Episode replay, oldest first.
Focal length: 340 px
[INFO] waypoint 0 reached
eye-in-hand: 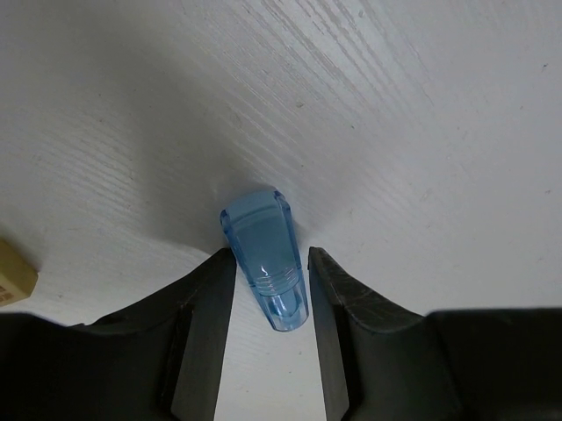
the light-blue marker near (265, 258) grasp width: 0.9 inches.
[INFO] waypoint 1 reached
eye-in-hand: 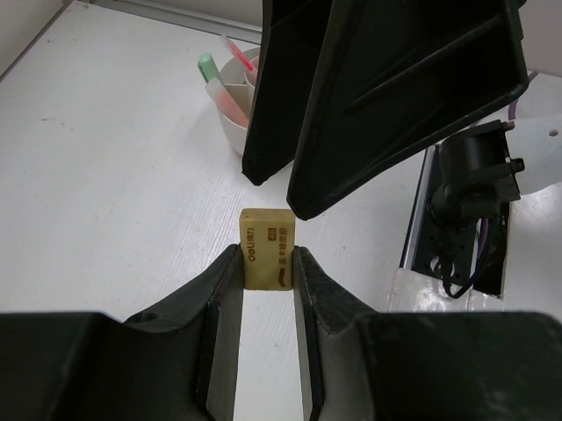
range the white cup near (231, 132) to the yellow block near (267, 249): 13.4 inches.
